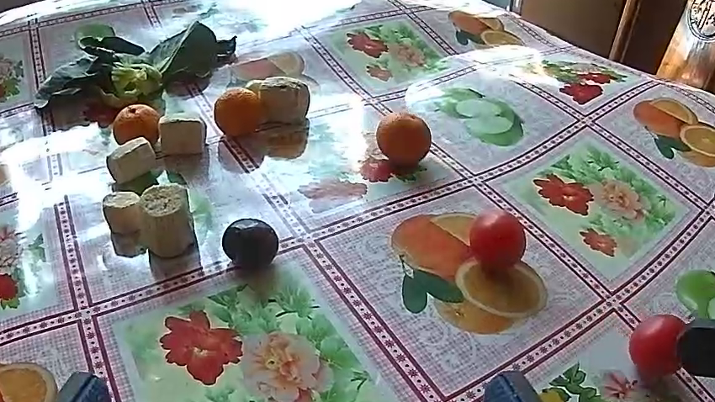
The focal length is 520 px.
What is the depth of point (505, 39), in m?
0.491
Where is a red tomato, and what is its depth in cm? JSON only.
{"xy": [496, 232], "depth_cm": 24.9}
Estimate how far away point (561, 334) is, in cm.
22.8
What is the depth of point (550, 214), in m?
0.297
